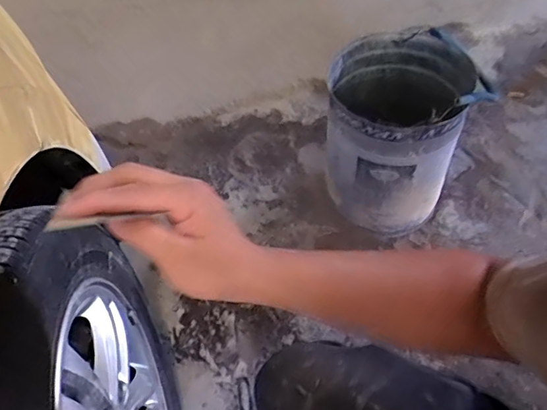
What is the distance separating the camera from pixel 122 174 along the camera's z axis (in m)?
0.355

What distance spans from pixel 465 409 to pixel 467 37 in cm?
133.4

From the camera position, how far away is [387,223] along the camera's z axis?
43.55 inches

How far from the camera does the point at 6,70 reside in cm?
50.8

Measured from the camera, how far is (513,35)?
5.418 ft

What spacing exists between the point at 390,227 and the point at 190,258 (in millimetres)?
822

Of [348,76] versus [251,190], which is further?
[251,190]

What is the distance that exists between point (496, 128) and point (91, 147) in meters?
1.019

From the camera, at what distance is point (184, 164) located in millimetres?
1311

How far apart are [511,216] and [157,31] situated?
1.320 meters

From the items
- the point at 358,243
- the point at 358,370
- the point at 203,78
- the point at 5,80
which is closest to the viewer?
the point at 5,80

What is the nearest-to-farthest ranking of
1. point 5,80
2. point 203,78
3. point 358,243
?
point 5,80 < point 358,243 < point 203,78

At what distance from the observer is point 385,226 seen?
1113mm

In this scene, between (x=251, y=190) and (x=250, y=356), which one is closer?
(x=250, y=356)

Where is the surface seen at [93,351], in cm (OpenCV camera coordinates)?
(-23.2, 18.9, 63.1)

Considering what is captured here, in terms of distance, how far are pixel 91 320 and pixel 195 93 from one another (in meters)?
1.355

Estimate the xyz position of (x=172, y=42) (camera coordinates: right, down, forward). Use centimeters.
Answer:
(-36.5, -58.6, 176.9)

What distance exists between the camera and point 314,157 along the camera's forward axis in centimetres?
122.7

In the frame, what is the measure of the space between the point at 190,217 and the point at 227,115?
1043 mm

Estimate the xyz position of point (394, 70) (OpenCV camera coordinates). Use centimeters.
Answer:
(25.2, -27.9, 102.1)

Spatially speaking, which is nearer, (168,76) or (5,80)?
(5,80)

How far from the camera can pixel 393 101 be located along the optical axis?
1055mm

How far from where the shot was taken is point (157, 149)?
4.299 ft
